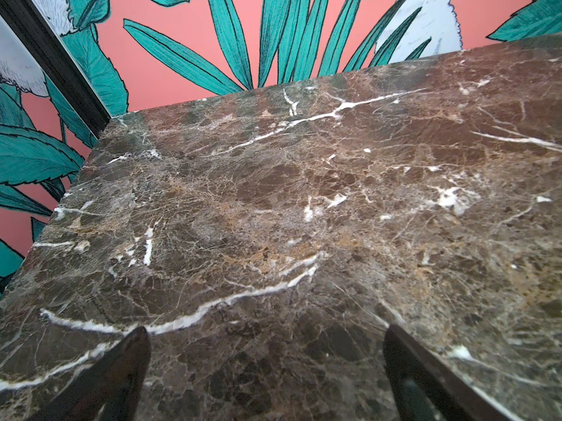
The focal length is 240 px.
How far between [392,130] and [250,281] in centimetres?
21.4

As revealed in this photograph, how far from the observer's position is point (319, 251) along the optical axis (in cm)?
18.9

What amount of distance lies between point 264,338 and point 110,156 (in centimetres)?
29.8

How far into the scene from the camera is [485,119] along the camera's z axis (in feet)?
0.842

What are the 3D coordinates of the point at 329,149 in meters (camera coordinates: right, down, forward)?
(0.052, -0.063, 0.258)

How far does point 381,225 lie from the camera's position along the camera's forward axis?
0.196 m

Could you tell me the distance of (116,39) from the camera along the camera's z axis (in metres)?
0.317

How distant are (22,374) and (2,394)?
13 millimetres

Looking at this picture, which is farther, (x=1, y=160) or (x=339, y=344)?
(x=1, y=160)

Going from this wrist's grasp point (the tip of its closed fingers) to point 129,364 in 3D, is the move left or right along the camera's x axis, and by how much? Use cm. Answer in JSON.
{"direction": "left", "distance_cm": 4.7}

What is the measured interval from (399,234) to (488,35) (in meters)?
0.379

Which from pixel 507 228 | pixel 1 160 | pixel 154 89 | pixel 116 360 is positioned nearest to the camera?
pixel 116 360

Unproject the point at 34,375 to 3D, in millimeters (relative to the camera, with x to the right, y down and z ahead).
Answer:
(-171, 107, 156)

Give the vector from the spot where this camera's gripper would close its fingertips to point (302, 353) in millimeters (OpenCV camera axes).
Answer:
(18, 35, 53)

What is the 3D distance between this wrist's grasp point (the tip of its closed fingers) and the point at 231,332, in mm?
76

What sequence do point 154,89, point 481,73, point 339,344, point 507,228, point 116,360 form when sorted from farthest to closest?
point 154,89 → point 481,73 → point 507,228 → point 339,344 → point 116,360

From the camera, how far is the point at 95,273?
0.650 feet

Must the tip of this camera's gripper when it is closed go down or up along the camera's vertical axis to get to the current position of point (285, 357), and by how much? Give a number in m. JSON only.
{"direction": "down", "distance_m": 0.037}

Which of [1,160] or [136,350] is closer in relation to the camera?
[136,350]

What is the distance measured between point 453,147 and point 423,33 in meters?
0.224

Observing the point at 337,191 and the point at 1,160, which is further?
the point at 1,160

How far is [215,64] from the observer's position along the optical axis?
1.168 ft

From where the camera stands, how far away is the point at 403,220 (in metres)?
0.197

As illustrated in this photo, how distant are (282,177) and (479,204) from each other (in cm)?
16.5

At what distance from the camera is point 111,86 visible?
0.356 m

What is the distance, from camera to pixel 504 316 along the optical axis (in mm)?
151

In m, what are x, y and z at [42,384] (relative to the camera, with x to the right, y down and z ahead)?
(-0.161, 0.110, 0.152)
